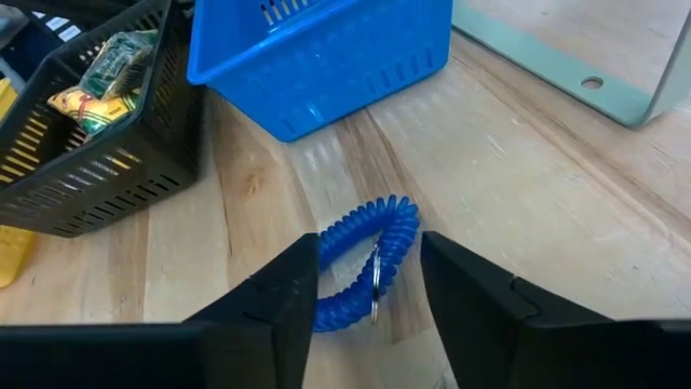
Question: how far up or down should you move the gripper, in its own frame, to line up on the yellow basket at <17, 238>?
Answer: down 4.3 cm

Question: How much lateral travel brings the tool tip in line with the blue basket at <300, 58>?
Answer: left 2.8 cm

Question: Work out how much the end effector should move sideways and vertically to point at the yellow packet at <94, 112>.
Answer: left 13.6 cm and up 3.1 cm

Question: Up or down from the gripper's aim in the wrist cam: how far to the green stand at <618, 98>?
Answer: up 4.3 cm

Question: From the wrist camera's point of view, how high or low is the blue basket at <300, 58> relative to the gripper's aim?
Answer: up 5.6 cm

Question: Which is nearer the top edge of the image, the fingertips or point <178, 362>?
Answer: the fingertips

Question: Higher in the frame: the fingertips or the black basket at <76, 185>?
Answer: the black basket at <76, 185>

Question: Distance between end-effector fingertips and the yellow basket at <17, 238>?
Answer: roughly 22.7 cm

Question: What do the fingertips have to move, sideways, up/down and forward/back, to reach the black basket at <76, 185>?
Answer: left 13.4 cm, up 0.2 cm and forward 5.5 cm

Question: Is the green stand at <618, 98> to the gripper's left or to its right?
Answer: right

